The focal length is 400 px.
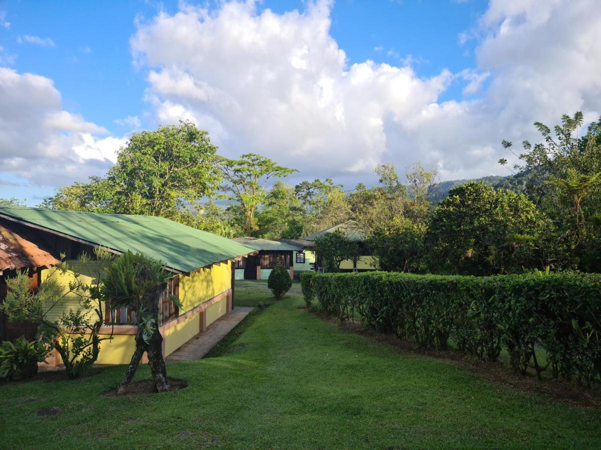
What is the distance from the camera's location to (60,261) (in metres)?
11.0

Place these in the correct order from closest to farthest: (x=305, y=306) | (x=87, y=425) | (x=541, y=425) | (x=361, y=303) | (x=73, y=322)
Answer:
1. (x=541, y=425)
2. (x=87, y=425)
3. (x=73, y=322)
4. (x=361, y=303)
5. (x=305, y=306)

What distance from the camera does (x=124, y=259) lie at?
7598mm

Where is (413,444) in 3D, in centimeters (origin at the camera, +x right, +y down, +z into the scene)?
(142, 274, 501)

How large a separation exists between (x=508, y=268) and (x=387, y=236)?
23.6ft

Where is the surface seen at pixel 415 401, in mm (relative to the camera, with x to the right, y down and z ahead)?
(1819, 2801, 6352)

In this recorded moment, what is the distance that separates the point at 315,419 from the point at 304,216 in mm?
54506

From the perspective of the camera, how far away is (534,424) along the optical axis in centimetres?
534

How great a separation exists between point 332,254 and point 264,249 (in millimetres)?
11561

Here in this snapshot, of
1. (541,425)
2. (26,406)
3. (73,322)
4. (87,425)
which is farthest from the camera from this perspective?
(73,322)

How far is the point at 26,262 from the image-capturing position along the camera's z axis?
9.88m

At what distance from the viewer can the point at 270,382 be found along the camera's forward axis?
8211 millimetres

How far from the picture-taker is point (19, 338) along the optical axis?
31.0 feet

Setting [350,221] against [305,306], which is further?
[350,221]

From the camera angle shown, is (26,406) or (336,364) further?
(336,364)

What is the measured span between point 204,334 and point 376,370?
9.53m

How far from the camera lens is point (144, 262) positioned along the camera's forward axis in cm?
777

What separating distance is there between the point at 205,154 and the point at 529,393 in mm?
28870

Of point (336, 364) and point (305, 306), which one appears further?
point (305, 306)

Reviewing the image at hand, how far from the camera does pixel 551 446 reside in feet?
15.7

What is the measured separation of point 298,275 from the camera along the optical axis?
39.2 meters

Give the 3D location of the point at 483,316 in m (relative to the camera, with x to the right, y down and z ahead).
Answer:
(3.43, 1.72, 7.51)

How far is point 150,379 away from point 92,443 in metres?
3.02
